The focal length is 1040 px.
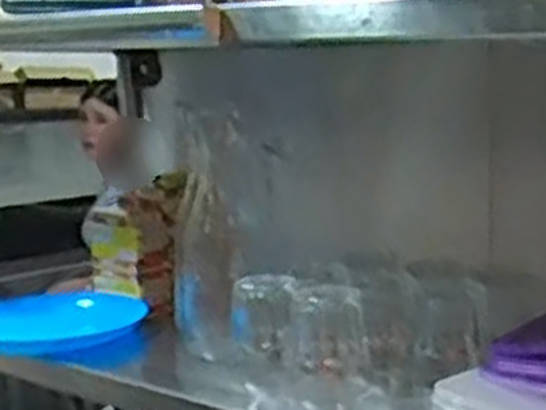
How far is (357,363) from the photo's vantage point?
3.292ft

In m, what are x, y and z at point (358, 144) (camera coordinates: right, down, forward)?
(0.101, -0.072, 1.232)

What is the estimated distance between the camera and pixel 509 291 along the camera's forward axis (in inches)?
44.14

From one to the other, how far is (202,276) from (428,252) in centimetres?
26.8

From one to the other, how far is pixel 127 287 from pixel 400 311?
41.2 centimetres

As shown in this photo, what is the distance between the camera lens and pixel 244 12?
2.953 ft

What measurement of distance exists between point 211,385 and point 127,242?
0.26 m

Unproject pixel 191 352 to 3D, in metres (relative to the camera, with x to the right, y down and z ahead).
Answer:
(-0.087, 0.161, 1.155)

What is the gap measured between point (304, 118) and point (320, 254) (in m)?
0.17

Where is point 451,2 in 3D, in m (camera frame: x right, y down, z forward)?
(0.132, -0.151, 0.766)

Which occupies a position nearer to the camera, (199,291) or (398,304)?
(398,304)

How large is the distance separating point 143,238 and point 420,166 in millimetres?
379

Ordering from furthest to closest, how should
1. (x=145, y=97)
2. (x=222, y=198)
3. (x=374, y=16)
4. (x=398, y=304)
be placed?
1. (x=145, y=97)
2. (x=222, y=198)
3. (x=398, y=304)
4. (x=374, y=16)

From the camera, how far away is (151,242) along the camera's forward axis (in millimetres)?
1354

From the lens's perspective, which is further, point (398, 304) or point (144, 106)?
point (144, 106)

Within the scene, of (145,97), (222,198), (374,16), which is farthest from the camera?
(145,97)

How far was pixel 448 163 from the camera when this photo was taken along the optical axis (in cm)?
113.7

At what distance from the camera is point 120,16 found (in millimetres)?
1001

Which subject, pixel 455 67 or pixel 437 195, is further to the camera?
pixel 437 195

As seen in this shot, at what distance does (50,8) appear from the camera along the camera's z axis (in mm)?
1137

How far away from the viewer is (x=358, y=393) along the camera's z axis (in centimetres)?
101.9

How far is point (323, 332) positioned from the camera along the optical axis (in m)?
1.01

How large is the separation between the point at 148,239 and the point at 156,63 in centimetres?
25.9
